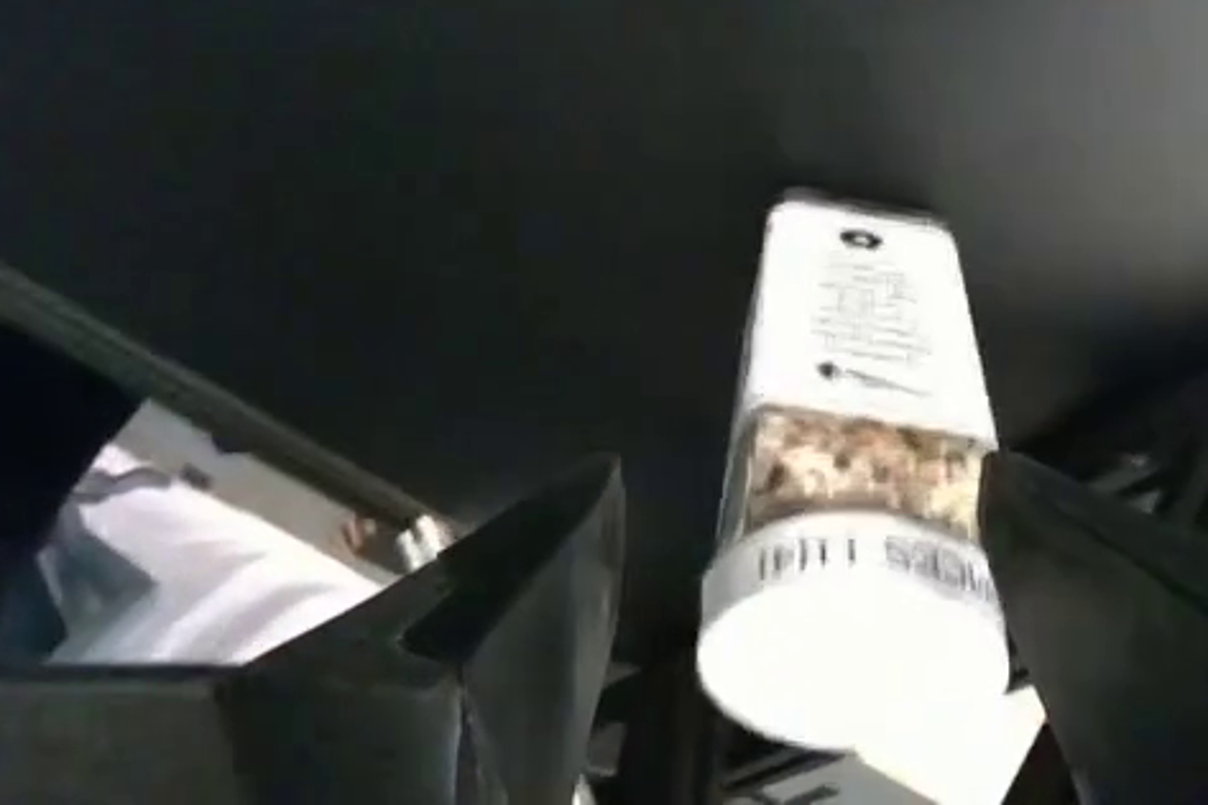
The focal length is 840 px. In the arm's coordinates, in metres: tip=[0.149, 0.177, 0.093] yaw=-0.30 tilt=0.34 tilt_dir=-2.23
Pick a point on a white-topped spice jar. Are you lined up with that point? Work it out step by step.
White-topped spice jar: at (844, 479)
Going straight down, the gripper lands at: (836, 155)
Error right in the picture ≈ 0.005 m
Error up in the picture ≈ -0.015 m
Picture right, in the arm's axes = (cos(yaw), sin(yaw)) = (cos(-0.30), sin(-0.30)) = (0.955, -0.296)
Picture up, in the arm's axes = (-sin(yaw), cos(yaw)) = (0.296, 0.955)
Move = error right · picture right + error up · picture up = 0.005 · (0.955, -0.296) + (-0.015) · (0.296, 0.955) = (0.000, -0.016) m
Goal = tip + move = (0.149, 0.177) + (0.000, -0.016) = (0.149, 0.161) m
Length of the move = √(0.000² + (-0.016)²) = 0.016 m
Lined up (within 0.02 m)? 0.016 < 0.02, so yes
